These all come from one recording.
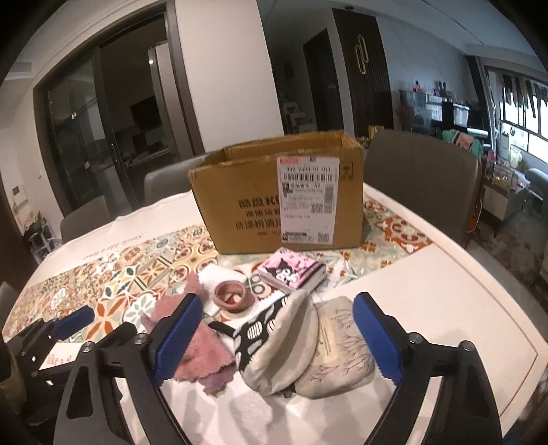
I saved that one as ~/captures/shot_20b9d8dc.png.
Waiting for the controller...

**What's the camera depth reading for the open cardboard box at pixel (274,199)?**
26.7 centimeters or so.

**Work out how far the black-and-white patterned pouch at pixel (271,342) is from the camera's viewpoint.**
14.3 centimeters, roughly.

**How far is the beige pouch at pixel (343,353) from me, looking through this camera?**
Its depth is about 16.0 centimeters.

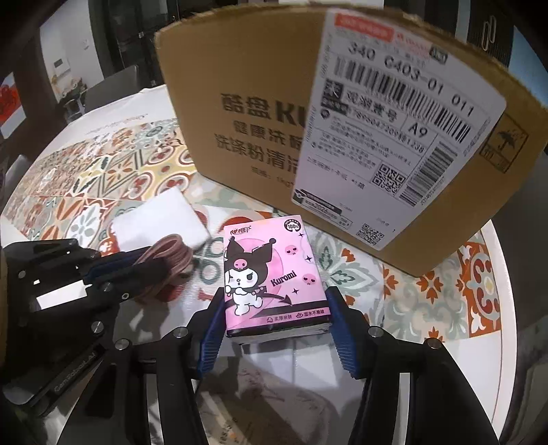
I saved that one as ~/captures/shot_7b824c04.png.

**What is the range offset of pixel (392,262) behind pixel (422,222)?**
Approximately 4.2 centimeters.

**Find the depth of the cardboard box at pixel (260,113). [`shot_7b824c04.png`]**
10.0 centimeters.

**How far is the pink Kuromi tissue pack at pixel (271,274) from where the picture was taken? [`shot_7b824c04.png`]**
The pink Kuromi tissue pack at pixel (271,274) sits about 10.6 centimeters away.

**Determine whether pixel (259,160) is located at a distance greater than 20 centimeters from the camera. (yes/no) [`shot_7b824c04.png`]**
no

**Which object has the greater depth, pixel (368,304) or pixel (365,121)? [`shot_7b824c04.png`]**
Probably pixel (368,304).

